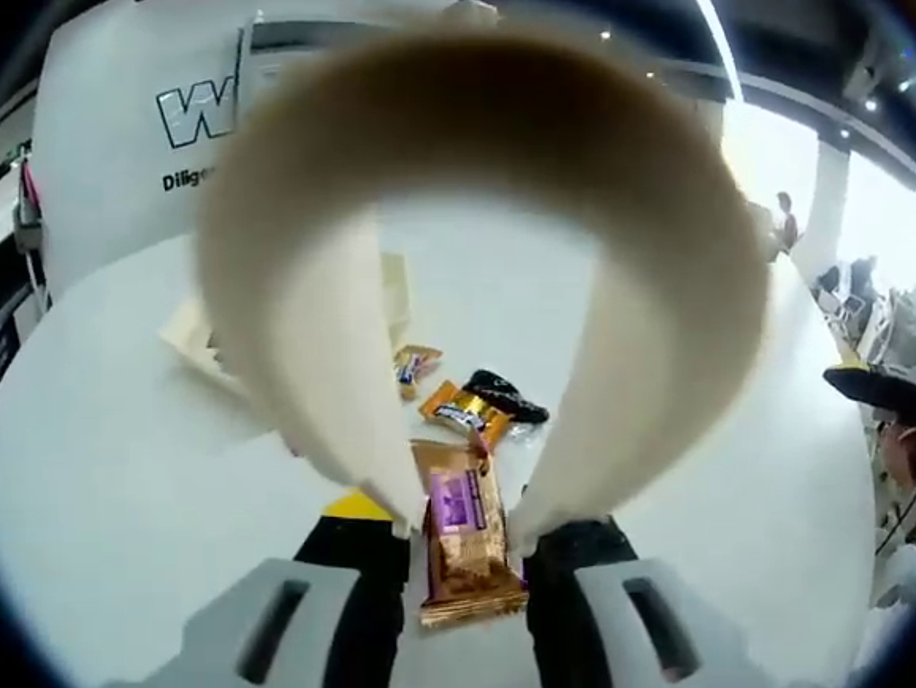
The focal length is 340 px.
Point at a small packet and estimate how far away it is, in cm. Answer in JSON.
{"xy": [458, 409], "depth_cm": 16.2}
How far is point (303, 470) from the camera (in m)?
0.14
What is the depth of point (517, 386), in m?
0.20
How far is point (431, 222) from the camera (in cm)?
52.8
